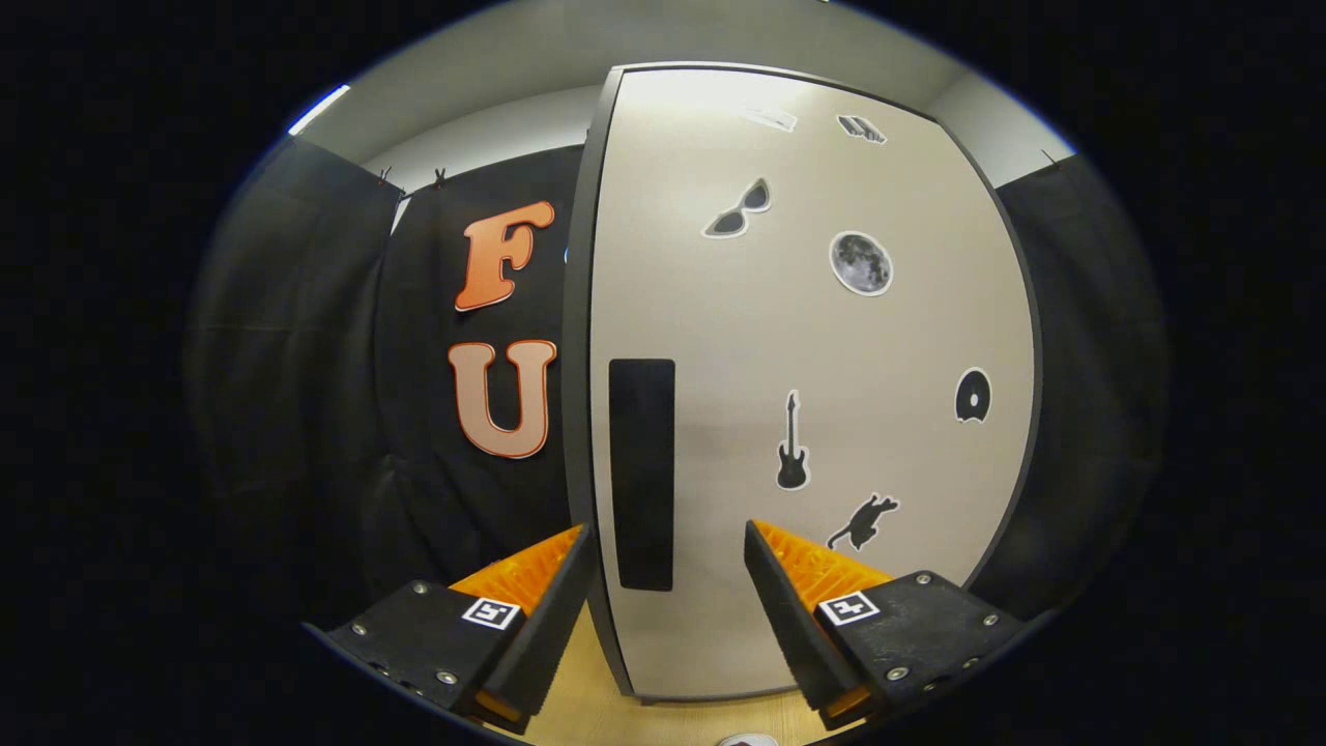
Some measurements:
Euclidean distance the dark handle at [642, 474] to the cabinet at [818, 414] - 115 millimeters
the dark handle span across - 39 millimeters
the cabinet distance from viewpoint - 193 millimeters
